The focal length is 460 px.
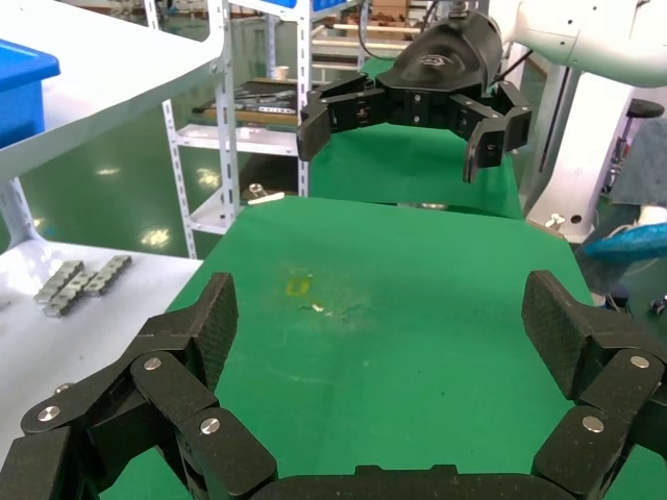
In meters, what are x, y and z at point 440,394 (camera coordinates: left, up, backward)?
(-0.120, -0.161, -0.500)

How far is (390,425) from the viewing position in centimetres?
46.4

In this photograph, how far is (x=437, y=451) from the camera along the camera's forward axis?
440mm

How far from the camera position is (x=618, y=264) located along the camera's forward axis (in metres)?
1.637

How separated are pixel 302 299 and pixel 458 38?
0.401 metres

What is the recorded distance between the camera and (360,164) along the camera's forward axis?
137.5cm

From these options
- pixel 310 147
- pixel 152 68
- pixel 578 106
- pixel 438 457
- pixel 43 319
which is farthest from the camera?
pixel 578 106

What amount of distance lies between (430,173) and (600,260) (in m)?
0.806

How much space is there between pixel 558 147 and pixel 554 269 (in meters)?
1.232

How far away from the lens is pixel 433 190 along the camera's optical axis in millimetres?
1384

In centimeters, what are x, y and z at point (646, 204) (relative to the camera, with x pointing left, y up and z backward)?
(-110.6, 16.0, -155.6)

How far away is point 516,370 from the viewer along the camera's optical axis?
0.534 meters

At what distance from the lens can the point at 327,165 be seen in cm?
138.7

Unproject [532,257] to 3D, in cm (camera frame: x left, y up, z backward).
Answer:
(-33.3, -1.3, -74.7)

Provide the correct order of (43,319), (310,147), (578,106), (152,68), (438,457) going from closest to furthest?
(310,147) < (438,457) < (152,68) < (43,319) < (578,106)

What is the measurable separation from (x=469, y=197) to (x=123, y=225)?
69.17 inches

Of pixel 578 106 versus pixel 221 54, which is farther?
pixel 578 106

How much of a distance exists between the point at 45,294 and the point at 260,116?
3.213ft

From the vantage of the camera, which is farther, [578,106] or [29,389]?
[578,106]

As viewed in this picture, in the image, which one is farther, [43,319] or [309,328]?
[43,319]

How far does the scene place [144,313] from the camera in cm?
77.1

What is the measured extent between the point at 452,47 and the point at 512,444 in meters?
0.377

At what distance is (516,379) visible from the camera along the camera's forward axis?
0.521m
